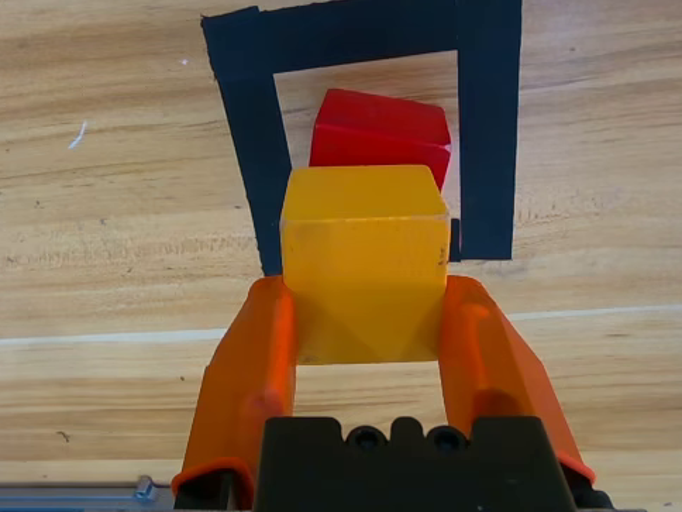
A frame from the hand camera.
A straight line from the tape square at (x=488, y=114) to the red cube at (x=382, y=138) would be 55 millimetres long.
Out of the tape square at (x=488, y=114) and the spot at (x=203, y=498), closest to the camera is the spot at (x=203, y=498).
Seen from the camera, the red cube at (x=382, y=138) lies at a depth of 156 millimetres.
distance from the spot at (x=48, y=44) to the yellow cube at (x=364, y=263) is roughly 145 millimetres
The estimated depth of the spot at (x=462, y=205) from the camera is 210 millimetres.
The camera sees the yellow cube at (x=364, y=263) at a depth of 128 millimetres.
